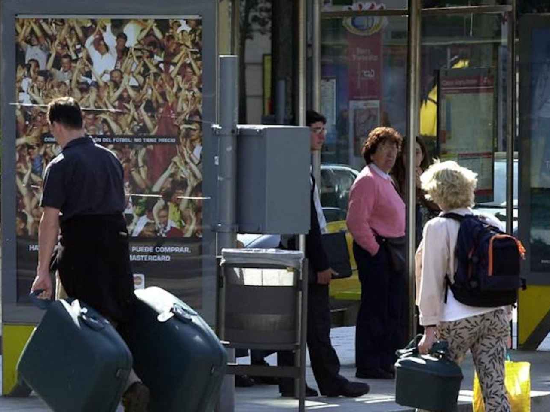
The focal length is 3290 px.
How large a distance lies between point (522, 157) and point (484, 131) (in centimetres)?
126

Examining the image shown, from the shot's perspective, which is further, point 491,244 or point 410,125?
point 410,125

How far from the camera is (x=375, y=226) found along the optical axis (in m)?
20.8

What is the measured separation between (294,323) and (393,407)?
66.0 inches

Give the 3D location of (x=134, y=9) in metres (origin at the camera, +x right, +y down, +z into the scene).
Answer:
(-0.76, -1.07, 17.81)

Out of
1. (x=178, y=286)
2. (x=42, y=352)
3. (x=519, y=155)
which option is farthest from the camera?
(x=519, y=155)

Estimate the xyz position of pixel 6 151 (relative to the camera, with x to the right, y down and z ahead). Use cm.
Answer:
(-147, -30, 1803)

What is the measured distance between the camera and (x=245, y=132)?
16.1 meters

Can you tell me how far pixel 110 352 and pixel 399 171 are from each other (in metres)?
7.96

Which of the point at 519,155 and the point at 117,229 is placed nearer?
the point at 117,229

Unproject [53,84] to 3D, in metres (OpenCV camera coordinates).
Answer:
(-1.22, -0.67, 18.02)

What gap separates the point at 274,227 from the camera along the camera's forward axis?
15.9 metres

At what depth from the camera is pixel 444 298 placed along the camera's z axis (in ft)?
50.2

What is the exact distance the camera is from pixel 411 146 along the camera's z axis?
68.0 ft

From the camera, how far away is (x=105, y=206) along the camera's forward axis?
15.2 metres

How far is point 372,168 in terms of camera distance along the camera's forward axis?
68.1 feet

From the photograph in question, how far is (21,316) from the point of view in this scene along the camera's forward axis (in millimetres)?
18141

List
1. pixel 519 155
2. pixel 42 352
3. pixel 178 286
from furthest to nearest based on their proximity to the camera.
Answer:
pixel 519 155, pixel 178 286, pixel 42 352

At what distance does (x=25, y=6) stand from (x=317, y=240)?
2249 millimetres

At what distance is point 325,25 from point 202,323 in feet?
36.7

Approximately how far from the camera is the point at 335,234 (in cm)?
1976

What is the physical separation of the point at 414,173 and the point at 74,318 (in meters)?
7.08

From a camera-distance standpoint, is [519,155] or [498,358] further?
[519,155]
